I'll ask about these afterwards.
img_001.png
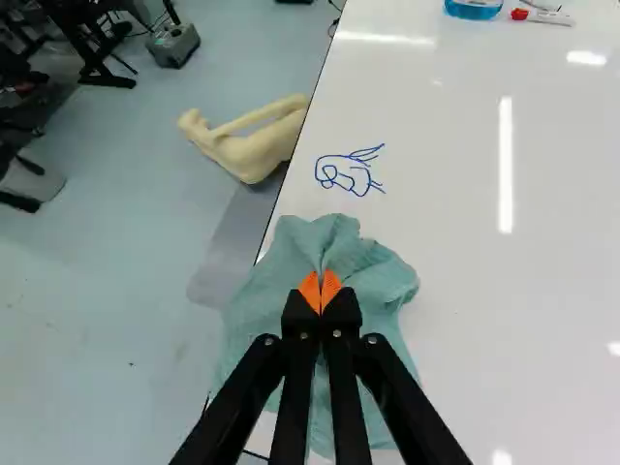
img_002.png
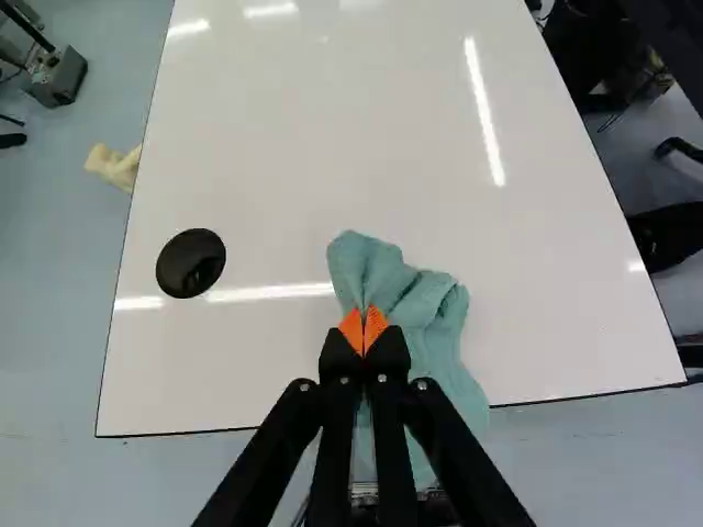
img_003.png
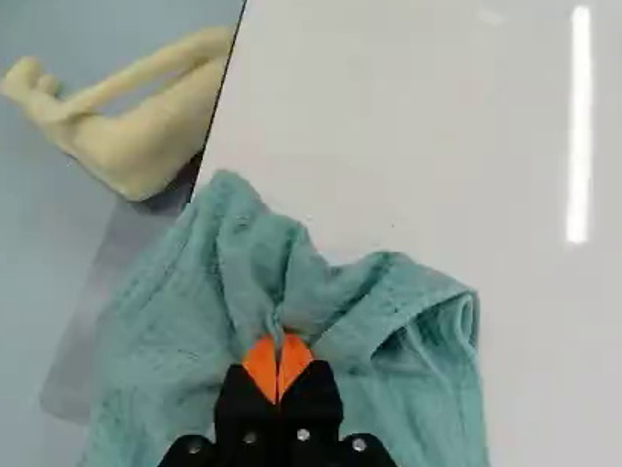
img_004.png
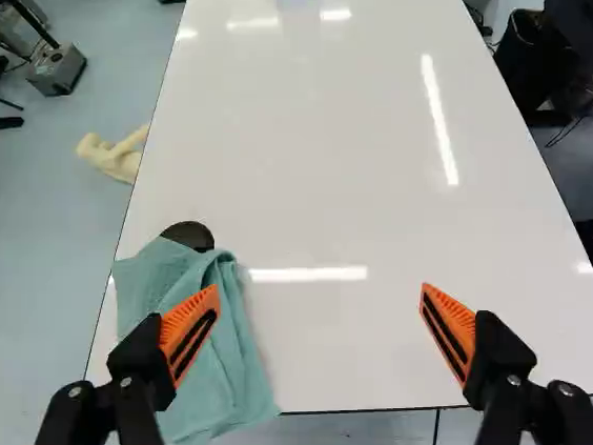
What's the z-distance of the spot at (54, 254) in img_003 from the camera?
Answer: approx. 103.1cm
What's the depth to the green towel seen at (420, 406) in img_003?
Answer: approx. 16.4cm
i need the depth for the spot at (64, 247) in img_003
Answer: approx. 103.9cm
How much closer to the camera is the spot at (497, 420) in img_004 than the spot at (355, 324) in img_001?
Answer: 5.4cm
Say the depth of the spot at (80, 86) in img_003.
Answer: approx. 129.1cm
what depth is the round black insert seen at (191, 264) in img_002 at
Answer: approx. 29.3cm
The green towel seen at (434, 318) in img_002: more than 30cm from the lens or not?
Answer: nope
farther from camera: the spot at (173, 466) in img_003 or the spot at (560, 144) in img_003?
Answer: the spot at (560, 144) in img_003
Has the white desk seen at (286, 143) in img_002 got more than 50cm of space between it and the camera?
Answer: nope
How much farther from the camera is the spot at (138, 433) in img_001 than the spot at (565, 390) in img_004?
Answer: 79.2cm
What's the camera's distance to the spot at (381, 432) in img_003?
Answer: approx. 15.8cm
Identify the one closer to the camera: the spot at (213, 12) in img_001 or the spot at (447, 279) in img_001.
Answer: the spot at (447, 279) in img_001
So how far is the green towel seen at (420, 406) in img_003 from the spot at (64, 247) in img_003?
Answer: approx. 118.3cm
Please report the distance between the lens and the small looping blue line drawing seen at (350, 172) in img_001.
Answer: approx. 31.4cm
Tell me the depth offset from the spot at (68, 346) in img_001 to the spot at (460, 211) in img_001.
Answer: approx. -74.3cm
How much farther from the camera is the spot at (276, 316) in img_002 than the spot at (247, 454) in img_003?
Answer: 16.0cm
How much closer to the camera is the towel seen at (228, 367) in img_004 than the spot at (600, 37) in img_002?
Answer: 64.8cm
